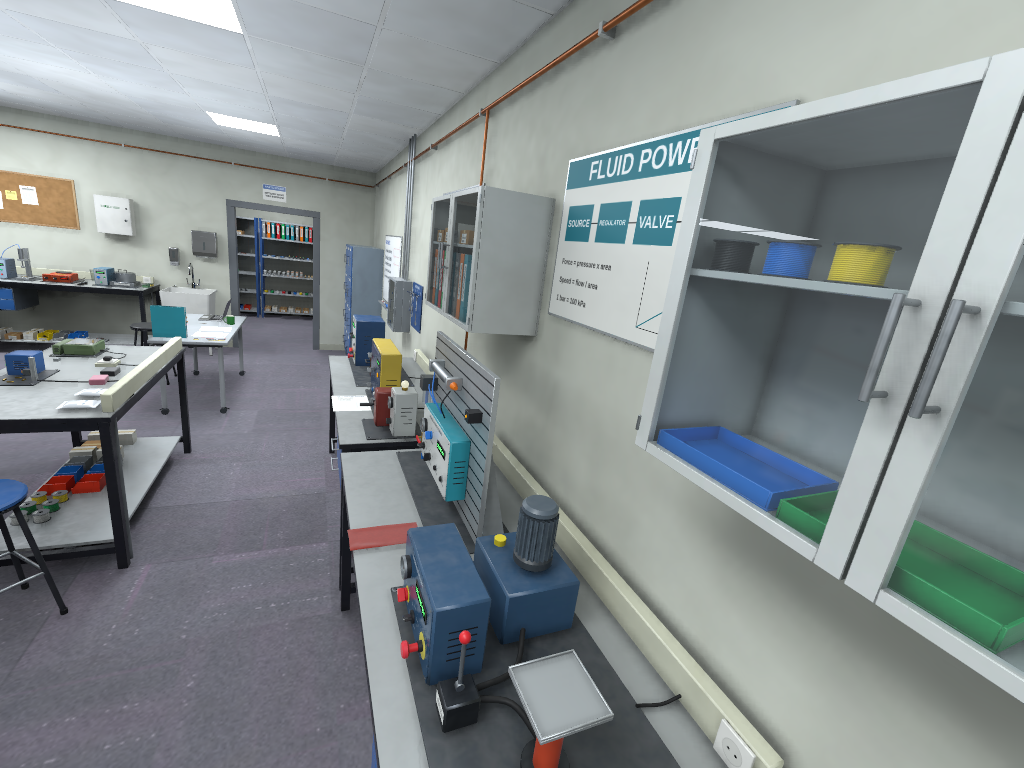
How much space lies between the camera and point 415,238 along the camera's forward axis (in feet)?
14.217

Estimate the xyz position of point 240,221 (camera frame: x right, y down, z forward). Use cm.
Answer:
(-541.7, -324.2, 911.2)

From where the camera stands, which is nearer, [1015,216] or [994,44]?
[1015,216]

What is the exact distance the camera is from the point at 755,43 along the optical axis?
1006 mm

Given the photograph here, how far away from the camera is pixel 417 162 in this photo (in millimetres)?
4255

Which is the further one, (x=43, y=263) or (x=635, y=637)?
(x=43, y=263)

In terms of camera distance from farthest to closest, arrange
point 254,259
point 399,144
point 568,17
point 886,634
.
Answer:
point 254,259
point 399,144
point 568,17
point 886,634

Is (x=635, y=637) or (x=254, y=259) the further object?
(x=254, y=259)

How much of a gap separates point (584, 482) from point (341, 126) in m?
4.179

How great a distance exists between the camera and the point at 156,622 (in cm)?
217.3

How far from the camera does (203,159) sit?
614.7 centimetres

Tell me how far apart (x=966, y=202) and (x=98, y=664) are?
117.74 inches

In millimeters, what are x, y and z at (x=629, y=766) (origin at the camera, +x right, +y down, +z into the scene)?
(245, 797, 951)

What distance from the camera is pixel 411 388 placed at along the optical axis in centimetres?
243.5

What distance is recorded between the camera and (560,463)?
5.888 feet

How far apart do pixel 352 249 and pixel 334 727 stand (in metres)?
5.466

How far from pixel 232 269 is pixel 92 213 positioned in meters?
1.637

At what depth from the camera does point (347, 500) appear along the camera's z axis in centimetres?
178.6

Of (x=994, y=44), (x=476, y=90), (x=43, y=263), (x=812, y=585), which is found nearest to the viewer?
(x=994, y=44)

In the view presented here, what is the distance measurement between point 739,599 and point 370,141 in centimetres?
514.4

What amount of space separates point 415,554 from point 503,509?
0.710 metres

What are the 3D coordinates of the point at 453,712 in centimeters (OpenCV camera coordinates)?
(-12.3, 69.0, 95.9)

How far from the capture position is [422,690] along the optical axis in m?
1.057
